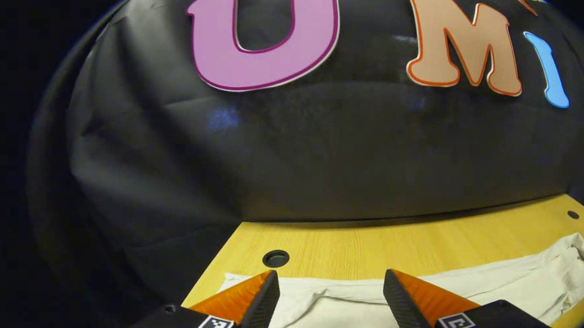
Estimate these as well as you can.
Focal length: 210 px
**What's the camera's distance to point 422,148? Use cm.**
32.0 cm.

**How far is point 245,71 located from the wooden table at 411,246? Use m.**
About 0.474 m.

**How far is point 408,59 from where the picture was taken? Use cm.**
Close to 25.8 cm.

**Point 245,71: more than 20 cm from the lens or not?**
Yes.

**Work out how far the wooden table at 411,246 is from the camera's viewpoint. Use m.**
Maybe 0.324 m.

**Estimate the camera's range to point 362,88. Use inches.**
Estimated at 11.8 in.

